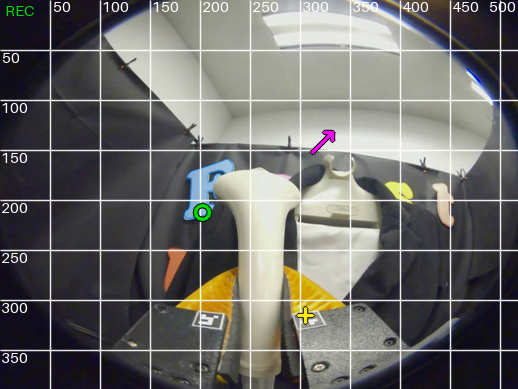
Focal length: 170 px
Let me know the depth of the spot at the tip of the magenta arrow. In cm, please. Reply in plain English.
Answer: By my estimate, the spot at the tip of the magenta arrow is 126.8 cm from the camera.
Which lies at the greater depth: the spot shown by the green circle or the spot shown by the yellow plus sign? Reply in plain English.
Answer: Of the pair the spot shown by the green circle and the spot shown by the yellow plus sign, the one farther out is the spot shown by the green circle.
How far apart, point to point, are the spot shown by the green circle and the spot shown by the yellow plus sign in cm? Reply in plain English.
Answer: The actual distance between the spot shown by the green circle and the spot shown by the yellow plus sign is close to 68.7 cm.
